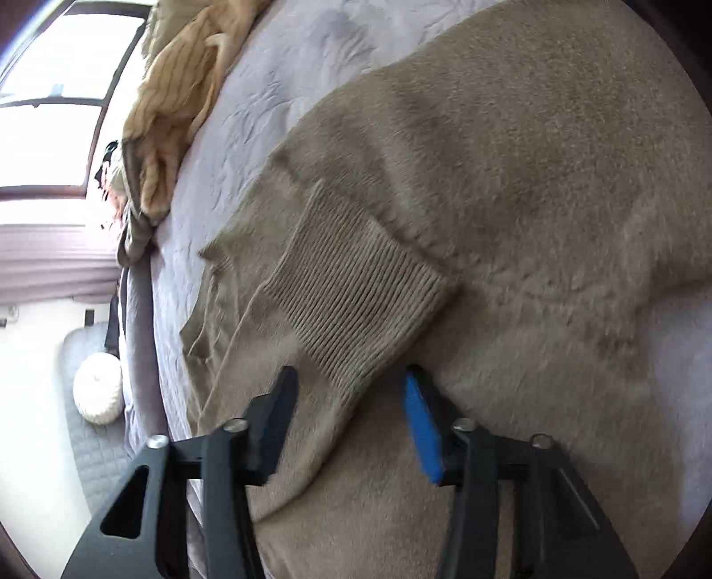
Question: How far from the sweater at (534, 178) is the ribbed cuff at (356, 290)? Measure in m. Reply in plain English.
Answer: Estimated: 0.081 m.

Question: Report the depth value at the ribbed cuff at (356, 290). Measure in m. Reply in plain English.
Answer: About 0.113 m.

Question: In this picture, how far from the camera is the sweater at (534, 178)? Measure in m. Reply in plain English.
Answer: It's roughly 0.064 m from the lens.

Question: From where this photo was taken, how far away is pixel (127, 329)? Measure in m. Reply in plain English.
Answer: Approximately 0.470 m.

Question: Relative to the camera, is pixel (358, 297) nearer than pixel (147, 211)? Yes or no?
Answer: Yes.

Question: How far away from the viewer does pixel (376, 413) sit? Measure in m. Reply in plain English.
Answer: 0.111 m.

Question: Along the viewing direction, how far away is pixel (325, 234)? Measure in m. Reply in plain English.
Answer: Pixel (325, 234) sits about 0.123 m away.

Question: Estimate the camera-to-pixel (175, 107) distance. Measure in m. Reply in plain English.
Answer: That's 0.260 m.

